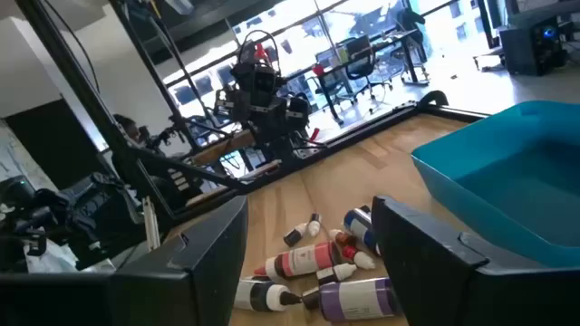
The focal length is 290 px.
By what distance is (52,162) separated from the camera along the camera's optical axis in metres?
3.12

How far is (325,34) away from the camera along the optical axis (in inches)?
175.91

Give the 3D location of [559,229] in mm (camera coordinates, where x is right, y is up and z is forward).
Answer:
(261, -65, 283)

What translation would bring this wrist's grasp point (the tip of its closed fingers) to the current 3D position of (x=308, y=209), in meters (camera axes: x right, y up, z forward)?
(0.024, -0.070, 0.443)

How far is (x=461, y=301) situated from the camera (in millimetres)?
62

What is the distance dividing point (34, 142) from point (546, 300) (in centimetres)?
406.9

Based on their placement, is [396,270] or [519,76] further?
[519,76]

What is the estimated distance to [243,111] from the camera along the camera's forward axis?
0.58 meters

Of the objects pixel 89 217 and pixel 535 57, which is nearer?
pixel 89 217

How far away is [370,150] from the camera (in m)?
0.68

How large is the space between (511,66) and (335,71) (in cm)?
226.6

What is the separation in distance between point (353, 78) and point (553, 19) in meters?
2.40

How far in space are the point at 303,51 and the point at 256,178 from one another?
162.98 inches

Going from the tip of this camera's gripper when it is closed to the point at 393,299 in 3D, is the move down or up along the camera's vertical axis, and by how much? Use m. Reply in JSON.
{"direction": "down", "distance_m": 0.106}

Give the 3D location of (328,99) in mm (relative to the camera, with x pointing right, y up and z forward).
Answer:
(619, 1011, 4751)

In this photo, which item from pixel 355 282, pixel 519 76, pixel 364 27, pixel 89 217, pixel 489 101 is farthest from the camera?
pixel 364 27

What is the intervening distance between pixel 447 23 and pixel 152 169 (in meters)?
4.94

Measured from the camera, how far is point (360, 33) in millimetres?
4450

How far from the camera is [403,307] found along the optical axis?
0.09m

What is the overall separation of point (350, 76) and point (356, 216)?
461.0 centimetres

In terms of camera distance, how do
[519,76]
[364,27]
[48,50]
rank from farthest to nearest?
[364,27]
[519,76]
[48,50]

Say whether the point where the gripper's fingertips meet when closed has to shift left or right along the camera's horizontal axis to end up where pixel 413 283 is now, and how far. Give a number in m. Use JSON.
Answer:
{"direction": "right", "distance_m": 0.023}

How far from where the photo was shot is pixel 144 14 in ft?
7.69

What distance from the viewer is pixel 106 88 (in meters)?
3.72

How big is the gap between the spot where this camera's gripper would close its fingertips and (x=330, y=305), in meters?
0.22

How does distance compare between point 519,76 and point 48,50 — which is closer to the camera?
point 48,50

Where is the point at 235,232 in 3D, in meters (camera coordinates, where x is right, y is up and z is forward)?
(-0.016, -0.021, 0.088)
